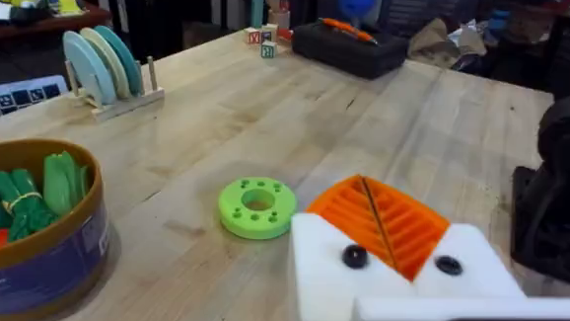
Operator: The point at (x=395, y=170) and the point at (x=243, y=97): how much farther off is the second one? (Unit: centimeters) No need to be exact. Don't use digits.
Robot: Fifteen centimetres
Operator: Which is closer to where the photo was taken from, the point at (x=464, y=86) or the point at (x=148, y=170)?
Robot: The point at (x=148, y=170)
Operator: Is the point at (x=135, y=184) more distant from the camera than 20 centimetres?
Robot: Yes
